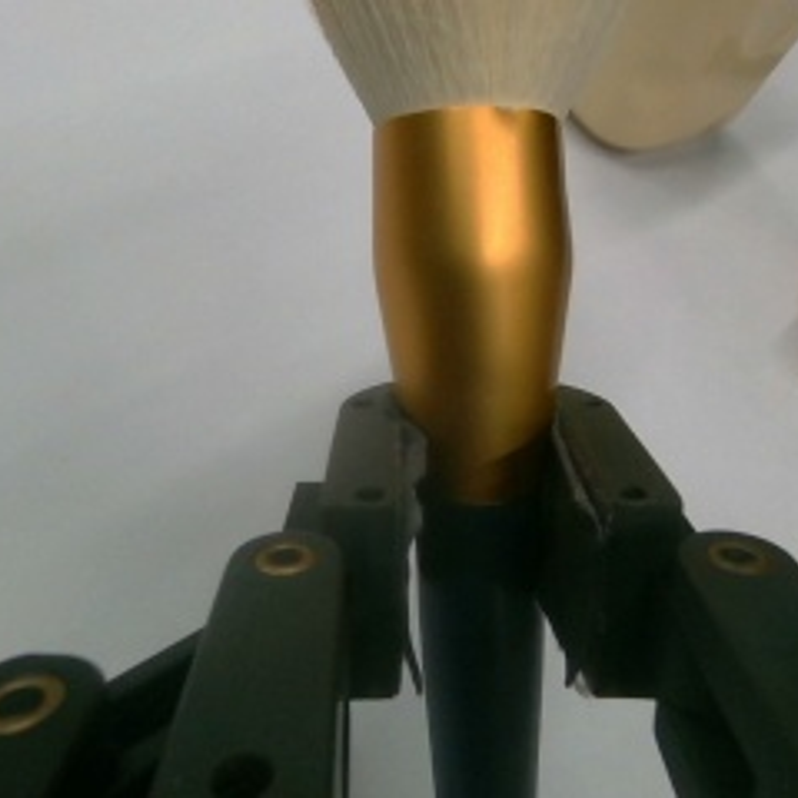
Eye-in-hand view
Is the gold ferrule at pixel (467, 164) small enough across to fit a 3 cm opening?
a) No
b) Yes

b) Yes

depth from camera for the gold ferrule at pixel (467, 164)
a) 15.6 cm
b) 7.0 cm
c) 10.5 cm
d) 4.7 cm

b) 7.0 cm

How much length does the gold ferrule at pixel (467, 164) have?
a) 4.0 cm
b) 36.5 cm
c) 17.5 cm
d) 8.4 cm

a) 4.0 cm

